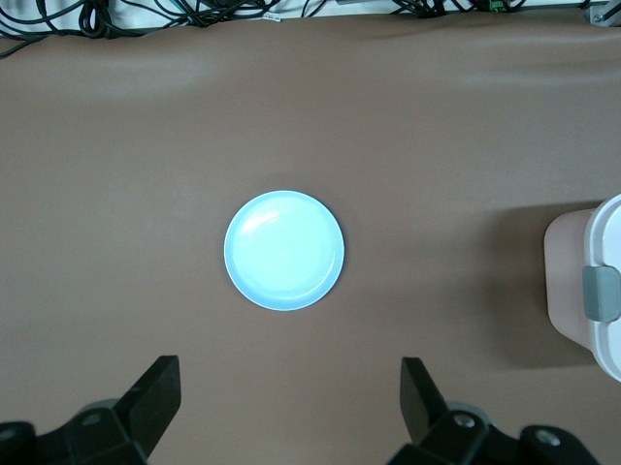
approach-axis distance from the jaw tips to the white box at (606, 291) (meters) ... 0.267
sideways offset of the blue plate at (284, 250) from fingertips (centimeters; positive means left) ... +3.6
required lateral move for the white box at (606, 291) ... right
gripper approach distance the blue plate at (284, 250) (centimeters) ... 43.0
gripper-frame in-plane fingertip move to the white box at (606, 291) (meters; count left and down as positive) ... -0.350, +0.024
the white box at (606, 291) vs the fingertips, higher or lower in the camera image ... higher
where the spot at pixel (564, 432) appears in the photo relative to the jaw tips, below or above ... below
